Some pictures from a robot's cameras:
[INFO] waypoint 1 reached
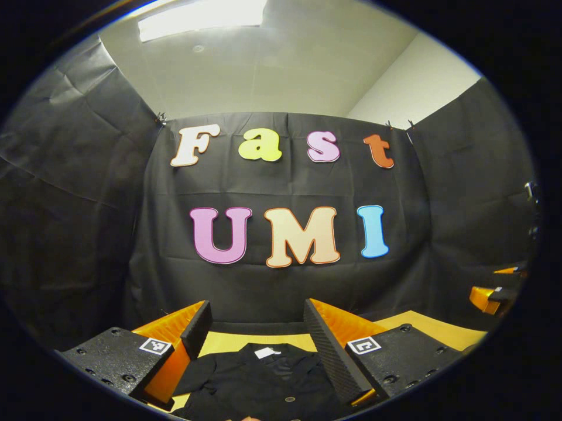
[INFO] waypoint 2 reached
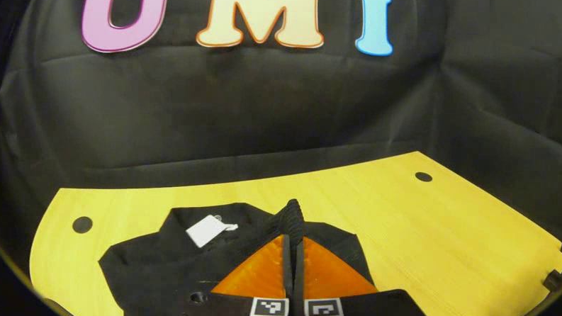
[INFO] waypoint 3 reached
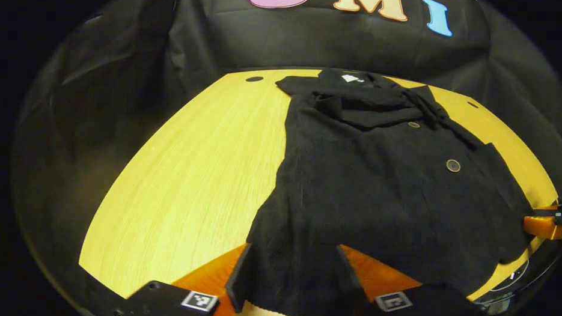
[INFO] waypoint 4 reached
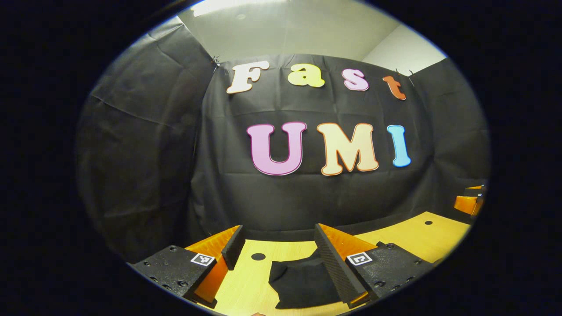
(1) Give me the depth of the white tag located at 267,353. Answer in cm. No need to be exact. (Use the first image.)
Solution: 41 cm
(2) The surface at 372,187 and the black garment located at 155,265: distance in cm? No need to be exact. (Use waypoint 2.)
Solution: 46 cm
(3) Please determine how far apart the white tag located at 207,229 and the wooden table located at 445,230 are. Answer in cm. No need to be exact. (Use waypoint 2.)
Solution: 44 cm
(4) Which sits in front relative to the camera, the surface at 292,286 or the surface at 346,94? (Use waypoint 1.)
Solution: the surface at 292,286
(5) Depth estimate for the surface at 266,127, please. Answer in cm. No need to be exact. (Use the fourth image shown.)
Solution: 69 cm
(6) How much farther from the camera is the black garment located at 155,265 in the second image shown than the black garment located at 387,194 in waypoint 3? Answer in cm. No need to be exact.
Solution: 9 cm
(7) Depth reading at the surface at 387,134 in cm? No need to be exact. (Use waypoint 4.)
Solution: 60 cm
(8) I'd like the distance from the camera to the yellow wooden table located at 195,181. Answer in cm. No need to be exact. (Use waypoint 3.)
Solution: 20 cm
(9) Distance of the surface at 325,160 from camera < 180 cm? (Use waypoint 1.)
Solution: yes
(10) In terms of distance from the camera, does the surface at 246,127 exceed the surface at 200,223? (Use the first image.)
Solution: yes
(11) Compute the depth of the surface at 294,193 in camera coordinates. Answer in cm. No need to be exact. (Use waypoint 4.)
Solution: 65 cm
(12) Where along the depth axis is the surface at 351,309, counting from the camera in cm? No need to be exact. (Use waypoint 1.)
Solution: 70 cm
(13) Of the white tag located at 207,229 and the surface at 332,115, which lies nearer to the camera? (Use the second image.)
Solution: the white tag located at 207,229
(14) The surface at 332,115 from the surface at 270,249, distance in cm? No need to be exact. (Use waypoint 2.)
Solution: 58 cm
